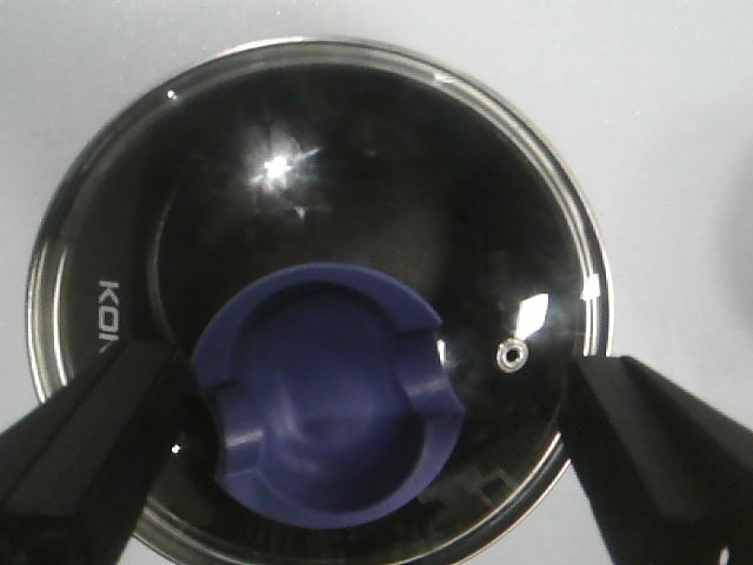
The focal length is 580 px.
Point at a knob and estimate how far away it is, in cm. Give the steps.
Location: (322, 394)
Edges: (301, 265), (358, 525)
Size in the image = sqrt((358 - 301)**2 + (525 - 265)**2) = 266 px
True size ~ 5.9 cm
Distance = focal length * true size / size in the image = 580 * 5.9 / 266 = 12.9 cm
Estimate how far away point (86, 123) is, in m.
0.237
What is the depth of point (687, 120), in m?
0.262
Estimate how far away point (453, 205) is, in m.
0.233
